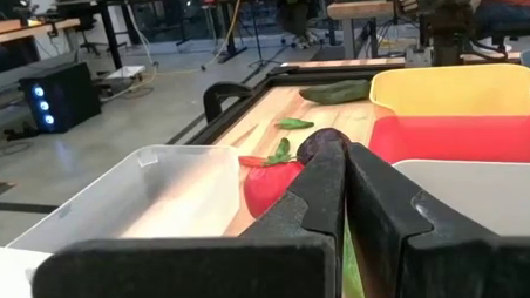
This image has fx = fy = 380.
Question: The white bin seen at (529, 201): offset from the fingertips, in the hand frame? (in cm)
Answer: 16.1 cm right, then 12.0 cm down, then 15.0 cm forward.

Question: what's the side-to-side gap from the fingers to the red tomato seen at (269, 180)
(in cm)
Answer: 4.7 cm left.

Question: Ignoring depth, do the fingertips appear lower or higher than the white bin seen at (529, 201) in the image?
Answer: Higher.

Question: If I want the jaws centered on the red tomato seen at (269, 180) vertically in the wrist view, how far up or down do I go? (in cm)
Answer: 14.0 cm down.

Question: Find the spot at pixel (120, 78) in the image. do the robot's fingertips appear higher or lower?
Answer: Lower.

